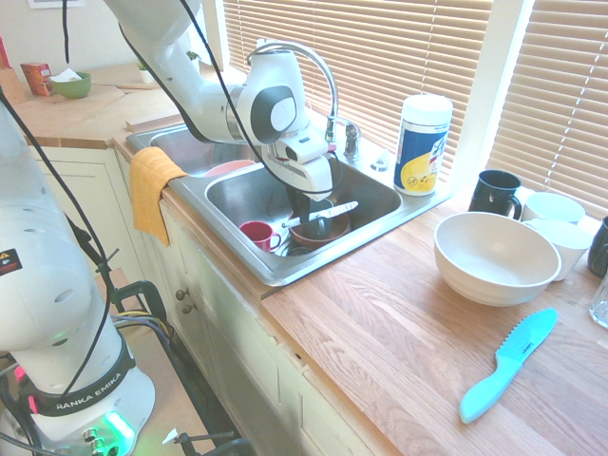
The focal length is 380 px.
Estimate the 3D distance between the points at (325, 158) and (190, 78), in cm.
25.5
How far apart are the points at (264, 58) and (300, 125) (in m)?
0.126
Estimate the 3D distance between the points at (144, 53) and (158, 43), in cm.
5.3
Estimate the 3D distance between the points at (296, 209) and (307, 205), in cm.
3.0
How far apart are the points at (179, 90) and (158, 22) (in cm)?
16.4
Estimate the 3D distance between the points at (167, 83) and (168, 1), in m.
0.171
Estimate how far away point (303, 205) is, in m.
0.778
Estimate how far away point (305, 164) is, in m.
0.659
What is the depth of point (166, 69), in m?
0.527
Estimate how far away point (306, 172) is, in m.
0.659
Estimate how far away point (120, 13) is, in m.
0.401
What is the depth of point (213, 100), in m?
0.586
